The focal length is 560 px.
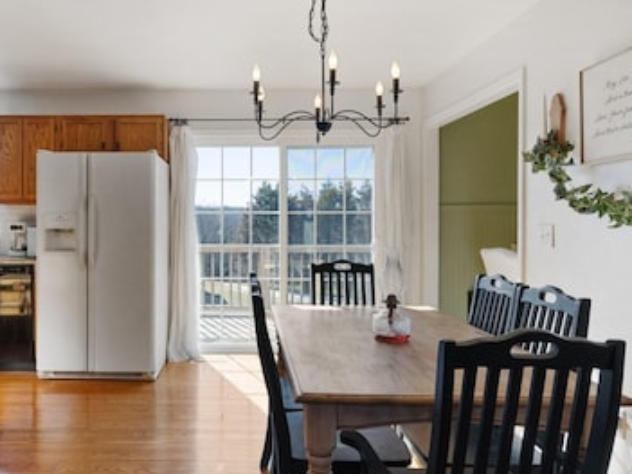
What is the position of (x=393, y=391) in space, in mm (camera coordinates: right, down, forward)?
(195, 410, 1524)

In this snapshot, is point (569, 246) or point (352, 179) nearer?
point (569, 246)

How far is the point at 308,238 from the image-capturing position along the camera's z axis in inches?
195

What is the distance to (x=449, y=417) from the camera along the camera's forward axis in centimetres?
126

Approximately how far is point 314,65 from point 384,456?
3.07m

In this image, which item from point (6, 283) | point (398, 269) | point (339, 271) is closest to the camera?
point (339, 271)

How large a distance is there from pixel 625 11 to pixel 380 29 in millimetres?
1363

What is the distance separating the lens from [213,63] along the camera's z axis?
402 centimetres

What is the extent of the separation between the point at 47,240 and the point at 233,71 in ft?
6.28

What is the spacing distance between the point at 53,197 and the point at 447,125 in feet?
10.5

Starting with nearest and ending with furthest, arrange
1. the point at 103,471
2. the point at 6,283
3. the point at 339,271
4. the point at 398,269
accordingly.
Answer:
the point at 103,471, the point at 339,271, the point at 6,283, the point at 398,269

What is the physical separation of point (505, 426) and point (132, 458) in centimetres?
204

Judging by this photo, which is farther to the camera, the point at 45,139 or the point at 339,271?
the point at 45,139

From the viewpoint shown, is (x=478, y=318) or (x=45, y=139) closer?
(x=478, y=318)

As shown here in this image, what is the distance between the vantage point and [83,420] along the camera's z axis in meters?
3.14

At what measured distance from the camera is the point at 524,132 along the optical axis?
330 centimetres

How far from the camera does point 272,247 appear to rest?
194 inches

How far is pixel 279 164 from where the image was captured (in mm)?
4914

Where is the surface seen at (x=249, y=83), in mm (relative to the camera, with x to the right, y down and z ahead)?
(-573, -1280, 4612)

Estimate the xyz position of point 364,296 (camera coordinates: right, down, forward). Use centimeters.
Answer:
(27, 36, 346)

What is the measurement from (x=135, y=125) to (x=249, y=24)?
1.57m

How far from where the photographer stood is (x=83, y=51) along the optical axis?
3.59 m

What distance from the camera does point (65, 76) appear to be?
415 centimetres
